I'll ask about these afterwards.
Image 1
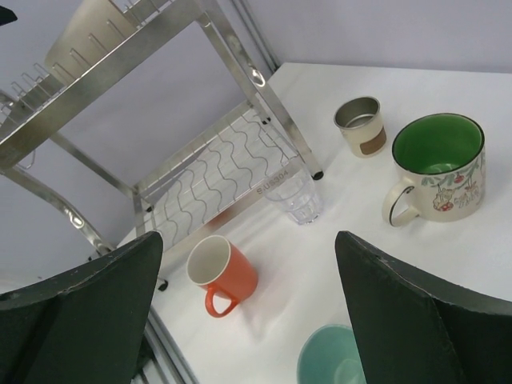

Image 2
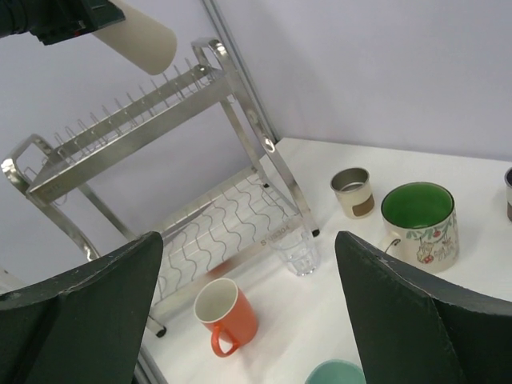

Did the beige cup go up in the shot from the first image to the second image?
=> No.
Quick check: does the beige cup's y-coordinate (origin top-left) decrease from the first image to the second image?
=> No.
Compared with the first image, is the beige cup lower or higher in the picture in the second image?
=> Lower.
